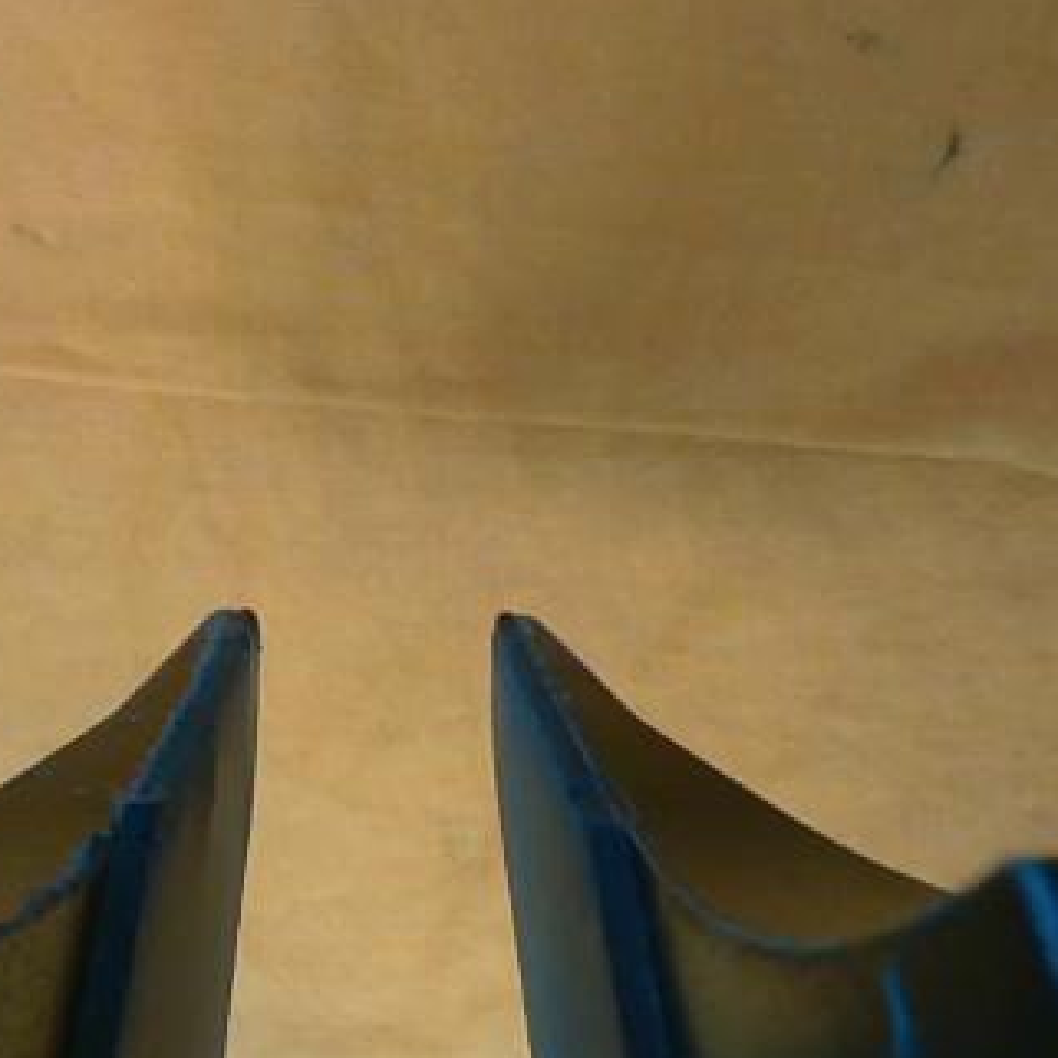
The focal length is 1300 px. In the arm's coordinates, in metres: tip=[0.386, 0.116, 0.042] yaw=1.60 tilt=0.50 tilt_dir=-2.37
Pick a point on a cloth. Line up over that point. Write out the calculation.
Cloth: pixel (749, 179)
Where the gripper would land: (451, 515)
Offset right in the picture ≈ 0.033 m
Offset up in the picture ≈ 0.050 m
Picture right, in the arm's axes = (cos(yaw), sin(yaw)) = (cos(1.60), sin(1.60)) = (-0.029, 1.000)
Picture up, in the arm's axes = (-sin(yaw), cos(yaw)) = (-1.000, -0.029)
Move = offset right × picture right + offset up × picture up = 0.033 × (-0.029, 1.000) + 0.050 × (-1.000, -0.029) = (-0.051, 0.032) m
New position = tip + move = (0.386, 0.116) + (-0.051, 0.032) = (0.335, 0.148) m
Distance to move = √((-0.051)² + 0.032²) = 0.060 m
Lined up before moving (within 0.02 m)? 0.060 ≥ 0.02, so no
